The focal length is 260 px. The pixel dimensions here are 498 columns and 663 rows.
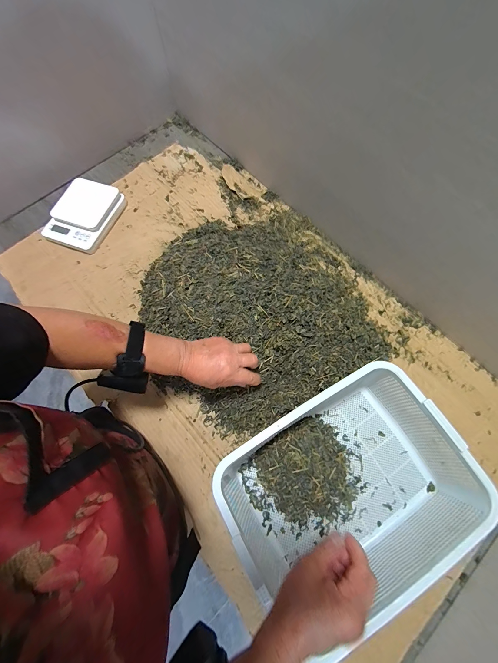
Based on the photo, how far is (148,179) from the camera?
2.282 ft

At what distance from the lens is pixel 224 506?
373 mm

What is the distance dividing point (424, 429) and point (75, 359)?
1.781 feet

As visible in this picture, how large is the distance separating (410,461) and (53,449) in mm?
534

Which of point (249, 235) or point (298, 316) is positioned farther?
point (249, 235)

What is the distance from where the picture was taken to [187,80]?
2.023 ft

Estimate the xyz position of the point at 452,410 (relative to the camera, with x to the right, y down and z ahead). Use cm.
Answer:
(39.1, 15.2, 50.6)

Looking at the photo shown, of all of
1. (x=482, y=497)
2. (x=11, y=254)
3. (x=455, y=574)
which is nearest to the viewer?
(x=482, y=497)

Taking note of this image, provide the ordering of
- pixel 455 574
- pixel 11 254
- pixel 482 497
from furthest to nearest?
pixel 11 254 > pixel 455 574 > pixel 482 497

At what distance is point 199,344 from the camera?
1.393 feet

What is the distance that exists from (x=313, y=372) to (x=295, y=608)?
1.005 feet

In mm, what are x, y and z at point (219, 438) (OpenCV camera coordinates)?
(-55, 202, 493)

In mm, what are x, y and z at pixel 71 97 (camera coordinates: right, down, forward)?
(-358, -473, 537)

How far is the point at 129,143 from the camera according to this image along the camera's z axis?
72.6cm

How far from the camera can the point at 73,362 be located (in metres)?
0.335

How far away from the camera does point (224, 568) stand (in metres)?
0.433

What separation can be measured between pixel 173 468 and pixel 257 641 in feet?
0.867

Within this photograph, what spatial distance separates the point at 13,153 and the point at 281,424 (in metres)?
0.871

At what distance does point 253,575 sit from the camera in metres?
0.344

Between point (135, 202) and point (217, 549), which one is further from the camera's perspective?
point (135, 202)

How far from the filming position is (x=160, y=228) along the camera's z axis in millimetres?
640

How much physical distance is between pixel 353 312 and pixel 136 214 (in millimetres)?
570

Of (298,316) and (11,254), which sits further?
(11,254)
